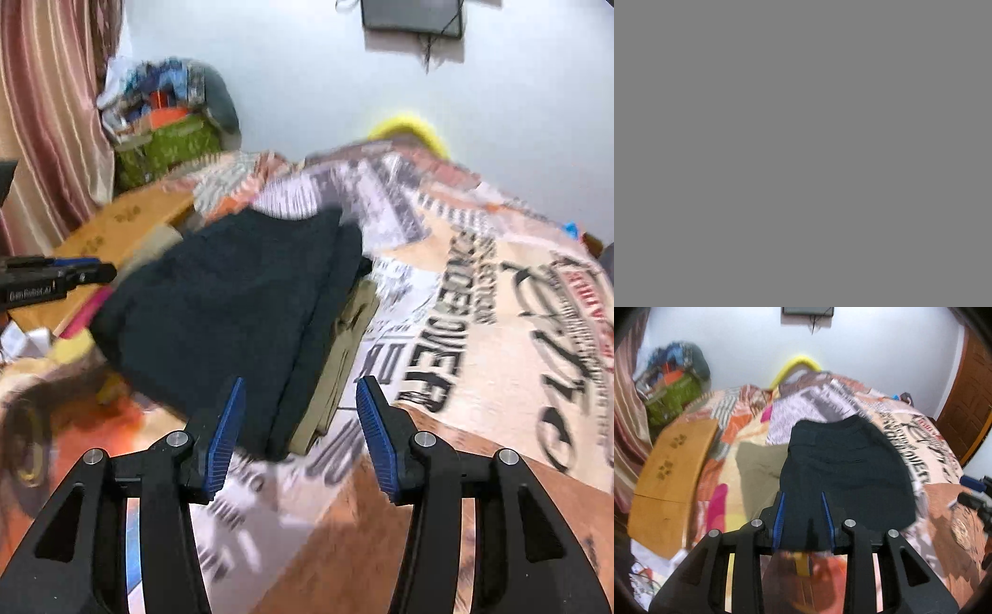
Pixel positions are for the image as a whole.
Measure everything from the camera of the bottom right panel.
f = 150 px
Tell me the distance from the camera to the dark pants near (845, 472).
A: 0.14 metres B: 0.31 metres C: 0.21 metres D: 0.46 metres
C
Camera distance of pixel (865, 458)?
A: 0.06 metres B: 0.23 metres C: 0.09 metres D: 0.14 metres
B
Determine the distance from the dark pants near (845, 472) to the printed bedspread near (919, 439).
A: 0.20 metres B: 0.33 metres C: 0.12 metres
B
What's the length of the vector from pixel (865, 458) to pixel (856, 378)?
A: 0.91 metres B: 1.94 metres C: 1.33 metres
C
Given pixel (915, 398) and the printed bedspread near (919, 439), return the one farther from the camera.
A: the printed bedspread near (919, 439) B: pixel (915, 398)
B
